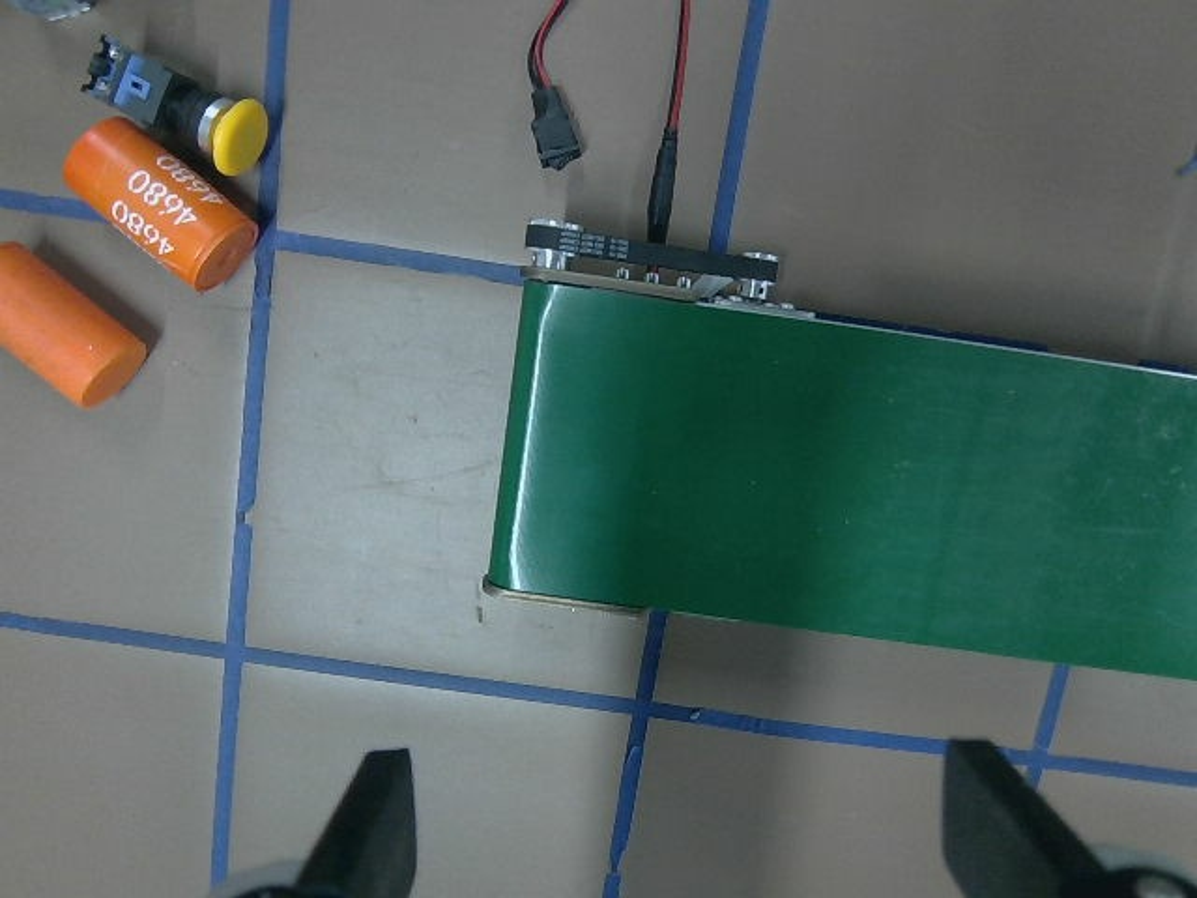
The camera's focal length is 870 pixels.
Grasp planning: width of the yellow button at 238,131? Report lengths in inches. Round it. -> 1 inch
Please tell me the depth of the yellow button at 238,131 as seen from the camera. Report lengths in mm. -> 421 millimetres
